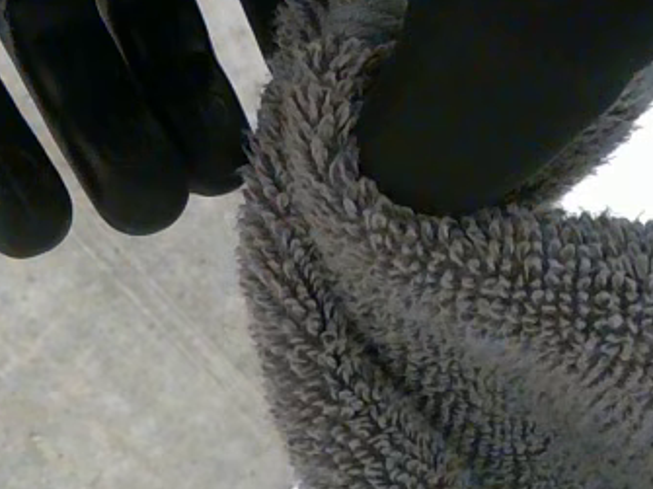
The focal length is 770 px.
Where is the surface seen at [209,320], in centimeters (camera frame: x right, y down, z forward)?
(-11.1, 7.1, 71.1)

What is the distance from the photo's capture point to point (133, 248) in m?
0.684

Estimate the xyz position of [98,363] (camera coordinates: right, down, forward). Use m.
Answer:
(-0.203, 0.106, 0.660)

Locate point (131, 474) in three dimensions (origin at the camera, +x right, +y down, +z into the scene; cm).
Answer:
(-17.4, 20.6, 66.6)

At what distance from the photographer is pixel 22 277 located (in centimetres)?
63.4

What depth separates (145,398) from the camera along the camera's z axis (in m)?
0.677

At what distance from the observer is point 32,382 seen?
631 millimetres

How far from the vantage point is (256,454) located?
724 millimetres

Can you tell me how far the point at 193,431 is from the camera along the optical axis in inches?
27.40

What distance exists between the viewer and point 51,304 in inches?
25.36

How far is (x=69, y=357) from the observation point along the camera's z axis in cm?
64.8

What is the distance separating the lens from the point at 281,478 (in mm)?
736
